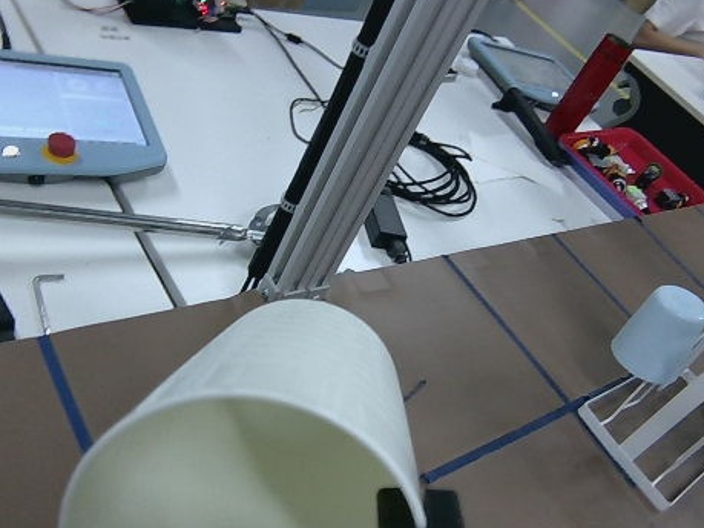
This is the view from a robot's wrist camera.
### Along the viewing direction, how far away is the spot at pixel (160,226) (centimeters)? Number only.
79.3

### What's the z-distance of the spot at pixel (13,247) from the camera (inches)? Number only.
28.2

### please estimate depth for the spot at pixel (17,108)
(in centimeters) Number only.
82.5

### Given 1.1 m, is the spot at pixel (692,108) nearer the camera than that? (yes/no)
No

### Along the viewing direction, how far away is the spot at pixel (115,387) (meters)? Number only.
0.566

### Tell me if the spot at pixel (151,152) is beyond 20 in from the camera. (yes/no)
Yes

